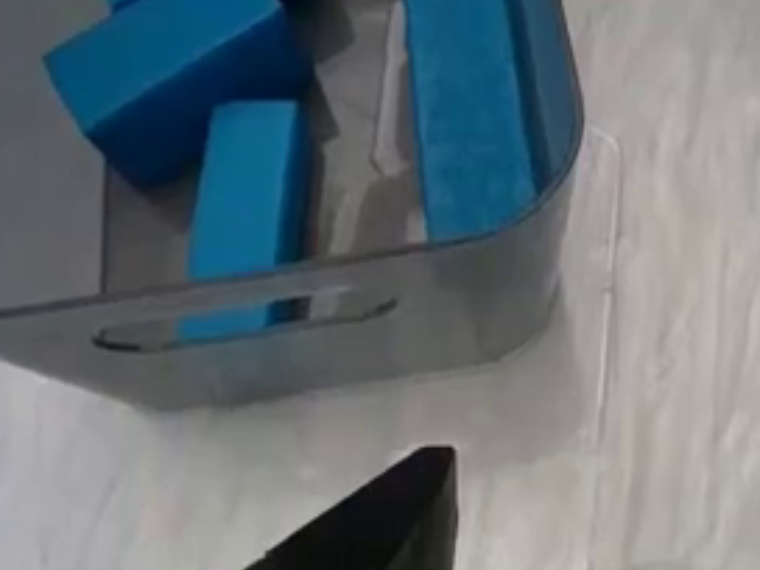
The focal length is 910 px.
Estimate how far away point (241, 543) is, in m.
0.220
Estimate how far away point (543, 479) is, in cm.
21.9
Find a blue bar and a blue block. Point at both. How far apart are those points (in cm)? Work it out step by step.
Blue bar: at (476, 163), depth ≈ 22.6 cm
Blue block: at (196, 48), depth ≈ 23.1 cm
Offset in the image plane ≈ 7.8 cm
Depth offset = 23.1 − 22.6 = 0.5 cm
Total distance = √(offset in the image plane² + depth offset²) = √(7.8² + 0.5²) = 7.8 cm
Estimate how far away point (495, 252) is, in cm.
15.9
